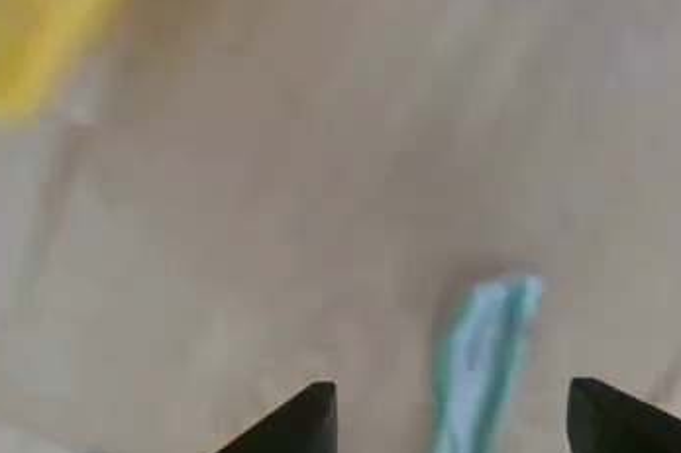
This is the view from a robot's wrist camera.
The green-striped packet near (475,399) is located 3 in from the end effector's fingertips.
